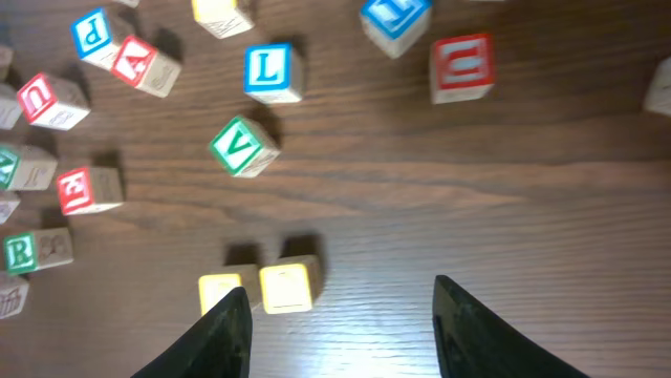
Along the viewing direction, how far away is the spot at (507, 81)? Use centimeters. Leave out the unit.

21.6

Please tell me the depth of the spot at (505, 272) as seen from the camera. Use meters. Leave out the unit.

0.215

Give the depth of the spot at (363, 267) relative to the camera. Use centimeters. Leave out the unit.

23.5

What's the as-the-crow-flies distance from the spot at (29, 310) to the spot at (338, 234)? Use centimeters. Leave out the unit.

29.0

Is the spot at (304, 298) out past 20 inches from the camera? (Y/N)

N

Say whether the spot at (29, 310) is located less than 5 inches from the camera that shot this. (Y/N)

N

